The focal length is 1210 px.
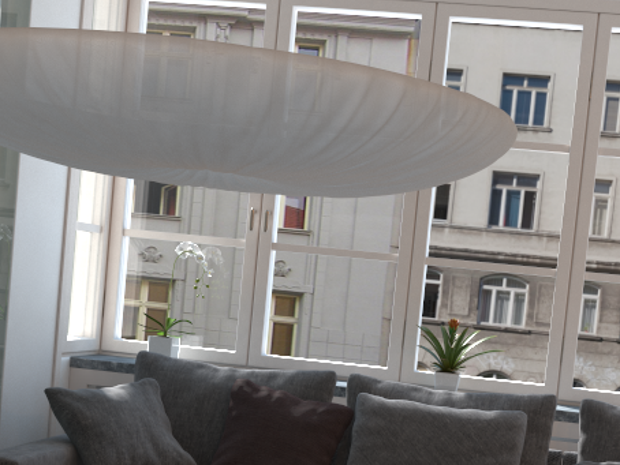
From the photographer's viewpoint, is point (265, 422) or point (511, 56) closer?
point (265, 422)

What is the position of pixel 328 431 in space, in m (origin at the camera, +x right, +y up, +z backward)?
(0.07, -0.75, -4.50)

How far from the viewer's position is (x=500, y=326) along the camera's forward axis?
59.8 m

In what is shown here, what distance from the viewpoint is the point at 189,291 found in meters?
64.7

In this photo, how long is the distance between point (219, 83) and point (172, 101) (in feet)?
0.35

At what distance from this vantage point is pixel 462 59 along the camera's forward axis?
6208cm

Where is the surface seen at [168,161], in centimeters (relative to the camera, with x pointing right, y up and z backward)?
(-31, 15, -270)

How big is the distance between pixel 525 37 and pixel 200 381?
58.1 m

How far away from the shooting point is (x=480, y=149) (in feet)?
9.09

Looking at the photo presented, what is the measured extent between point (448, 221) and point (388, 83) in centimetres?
5954

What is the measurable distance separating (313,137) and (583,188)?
289 centimetres

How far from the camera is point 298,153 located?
2565mm

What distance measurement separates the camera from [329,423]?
4.52 m

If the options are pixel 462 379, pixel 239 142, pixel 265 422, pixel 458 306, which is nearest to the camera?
pixel 239 142

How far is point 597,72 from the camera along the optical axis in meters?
5.16

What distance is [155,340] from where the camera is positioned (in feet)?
17.2

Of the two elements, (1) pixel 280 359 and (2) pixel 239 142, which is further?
(1) pixel 280 359

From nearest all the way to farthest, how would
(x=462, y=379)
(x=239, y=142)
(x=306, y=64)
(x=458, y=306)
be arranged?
(x=306, y=64) < (x=239, y=142) < (x=462, y=379) < (x=458, y=306)

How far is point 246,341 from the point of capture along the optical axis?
17.7 feet

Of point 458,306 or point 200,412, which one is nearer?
point 200,412

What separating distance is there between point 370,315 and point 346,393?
56586mm

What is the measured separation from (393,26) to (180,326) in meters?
19.1

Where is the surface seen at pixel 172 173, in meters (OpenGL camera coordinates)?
(-0.35, 0.15, -3.15)
